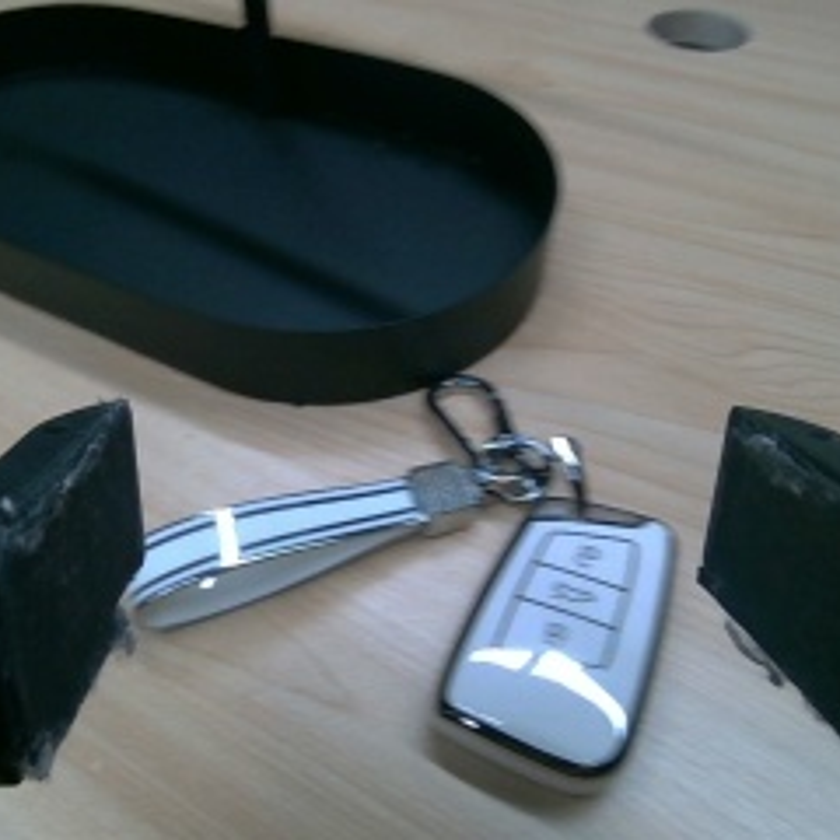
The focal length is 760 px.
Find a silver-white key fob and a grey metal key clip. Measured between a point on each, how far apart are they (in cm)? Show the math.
Silver-white key fob: at (554, 656), depth ≈ 15.7 cm
Grey metal key clip: at (229, 554), depth ≈ 17.2 cm
Difference in the image plane ≈ 7.2 cm
Depth difference = 17.2 − 15.7 = 1.5 cm
Distance = √(difference in the image plane² + depth difference²) = √(7.2² + 1.5²) = 7.4 cm
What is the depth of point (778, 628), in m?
0.084
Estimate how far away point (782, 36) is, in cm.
37.3
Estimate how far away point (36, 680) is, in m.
0.068
